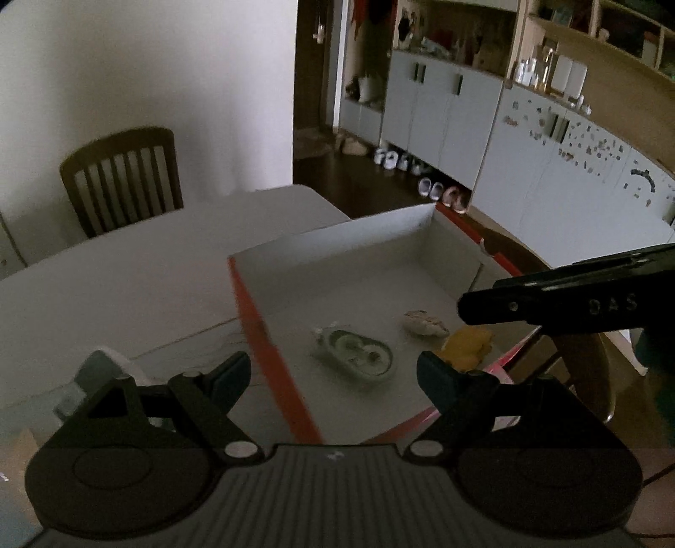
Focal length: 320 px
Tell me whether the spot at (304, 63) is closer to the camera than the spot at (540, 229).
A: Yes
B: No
B
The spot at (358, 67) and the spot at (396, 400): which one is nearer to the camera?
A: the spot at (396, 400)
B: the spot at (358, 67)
A
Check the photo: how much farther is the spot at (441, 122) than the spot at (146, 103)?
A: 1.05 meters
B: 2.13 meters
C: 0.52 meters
A
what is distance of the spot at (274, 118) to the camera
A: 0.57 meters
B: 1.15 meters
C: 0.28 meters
B
